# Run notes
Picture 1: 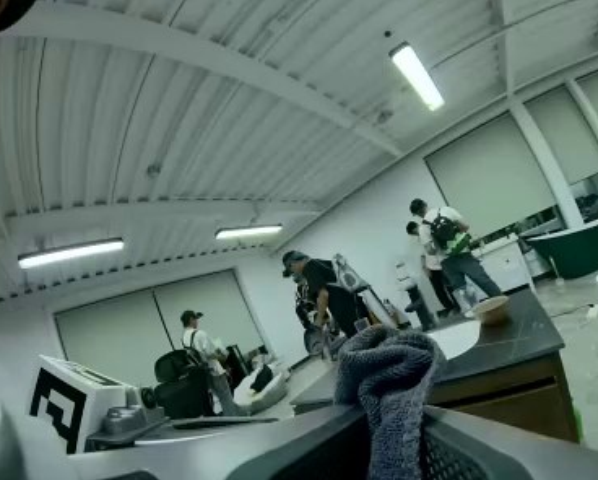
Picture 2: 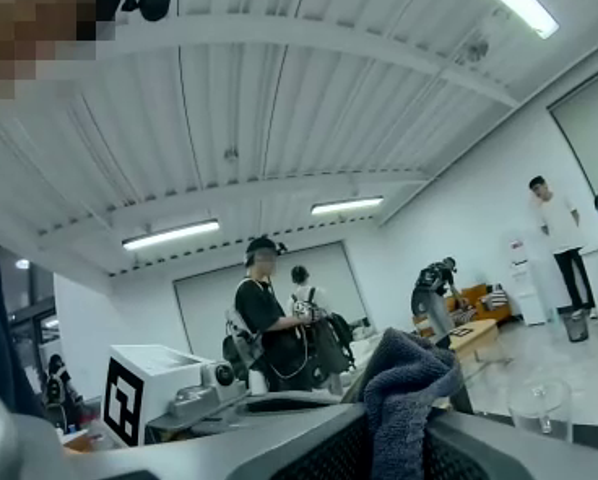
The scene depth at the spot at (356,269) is 4.87m.
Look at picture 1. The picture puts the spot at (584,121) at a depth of 1.88m.
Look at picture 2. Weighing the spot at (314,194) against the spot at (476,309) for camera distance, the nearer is the spot at (476,309).
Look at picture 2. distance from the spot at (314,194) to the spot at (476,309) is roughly 2.97m
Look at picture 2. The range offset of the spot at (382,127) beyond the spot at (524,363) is 1.37m.
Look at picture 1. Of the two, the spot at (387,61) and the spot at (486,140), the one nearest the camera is the spot at (387,61).
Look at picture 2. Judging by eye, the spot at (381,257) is 4.93m from the camera.
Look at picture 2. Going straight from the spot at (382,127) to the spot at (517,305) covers 3.03m.
